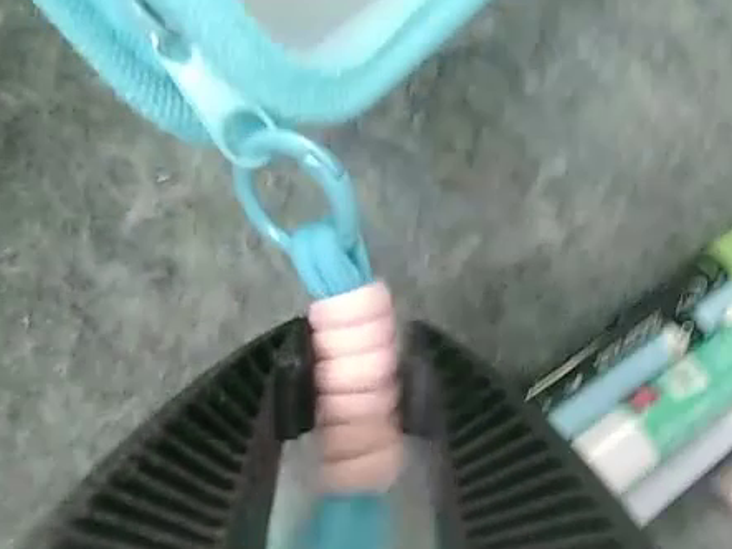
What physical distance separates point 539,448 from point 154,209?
5.54 inches

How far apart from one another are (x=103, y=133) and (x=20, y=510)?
10.3 centimetres

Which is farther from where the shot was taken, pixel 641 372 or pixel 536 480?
pixel 641 372

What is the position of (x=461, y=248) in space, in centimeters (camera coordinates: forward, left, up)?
(22.1, -2.9, 0.8)

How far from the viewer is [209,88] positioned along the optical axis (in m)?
0.125

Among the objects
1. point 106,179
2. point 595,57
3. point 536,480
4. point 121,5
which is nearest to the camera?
point 536,480

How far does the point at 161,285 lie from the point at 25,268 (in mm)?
35

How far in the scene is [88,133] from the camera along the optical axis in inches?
8.02

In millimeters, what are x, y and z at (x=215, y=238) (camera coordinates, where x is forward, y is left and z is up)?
(210, 42, 10)

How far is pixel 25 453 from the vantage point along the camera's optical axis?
205 mm

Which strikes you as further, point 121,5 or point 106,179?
point 106,179

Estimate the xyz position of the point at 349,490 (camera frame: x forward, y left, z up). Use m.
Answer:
(0.129, 0.003, -0.036)

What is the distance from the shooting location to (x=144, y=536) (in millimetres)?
84

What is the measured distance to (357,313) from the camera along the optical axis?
12.7cm

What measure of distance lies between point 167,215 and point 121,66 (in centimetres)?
8.2

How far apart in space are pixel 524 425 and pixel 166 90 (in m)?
0.083

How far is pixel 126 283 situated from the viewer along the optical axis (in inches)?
8.14

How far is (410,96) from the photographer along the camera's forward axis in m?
0.217

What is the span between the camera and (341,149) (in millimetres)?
214

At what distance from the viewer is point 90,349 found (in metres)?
0.206

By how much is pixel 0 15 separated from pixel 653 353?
205mm

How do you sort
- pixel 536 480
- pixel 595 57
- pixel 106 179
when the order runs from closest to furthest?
pixel 536 480
pixel 106 179
pixel 595 57

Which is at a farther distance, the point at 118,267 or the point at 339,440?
the point at 118,267
